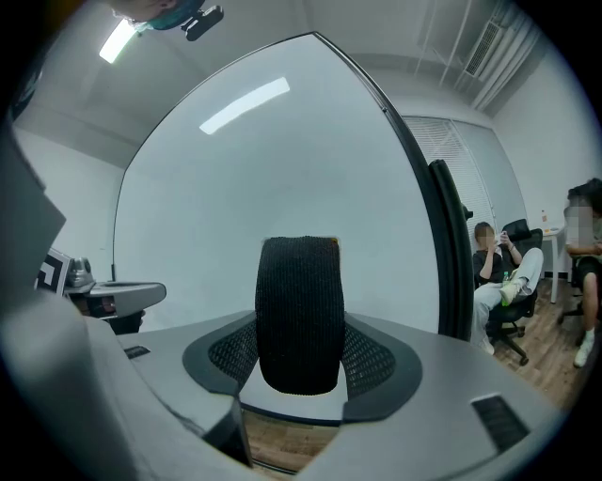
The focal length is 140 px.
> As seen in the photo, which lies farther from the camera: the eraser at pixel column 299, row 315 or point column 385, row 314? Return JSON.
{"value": "point column 385, row 314"}
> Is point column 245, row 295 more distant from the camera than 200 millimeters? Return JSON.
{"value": false}
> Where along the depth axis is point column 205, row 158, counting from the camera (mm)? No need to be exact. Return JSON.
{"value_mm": 200}
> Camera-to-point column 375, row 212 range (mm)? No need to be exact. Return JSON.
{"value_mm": 128}
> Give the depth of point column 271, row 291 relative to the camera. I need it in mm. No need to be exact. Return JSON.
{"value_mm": 92}
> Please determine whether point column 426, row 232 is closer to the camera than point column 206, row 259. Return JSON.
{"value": true}
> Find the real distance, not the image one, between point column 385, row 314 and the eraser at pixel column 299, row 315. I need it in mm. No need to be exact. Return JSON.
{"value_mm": 91}
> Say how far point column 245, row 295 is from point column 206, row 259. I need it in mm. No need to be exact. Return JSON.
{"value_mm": 81}
